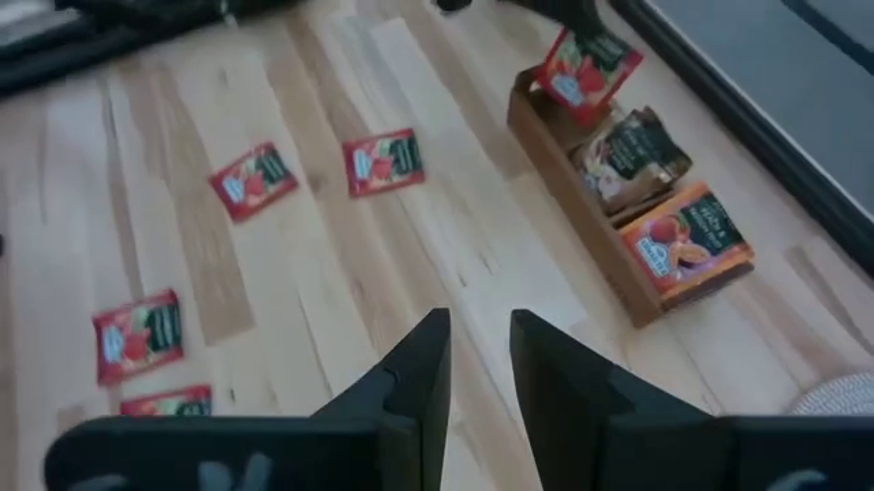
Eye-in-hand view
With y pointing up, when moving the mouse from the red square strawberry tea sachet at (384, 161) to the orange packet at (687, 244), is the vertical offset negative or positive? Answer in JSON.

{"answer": "negative"}

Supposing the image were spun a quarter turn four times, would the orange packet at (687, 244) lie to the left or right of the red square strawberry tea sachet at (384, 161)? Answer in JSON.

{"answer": "right"}

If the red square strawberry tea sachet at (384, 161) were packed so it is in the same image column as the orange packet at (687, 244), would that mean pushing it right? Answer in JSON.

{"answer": "yes"}

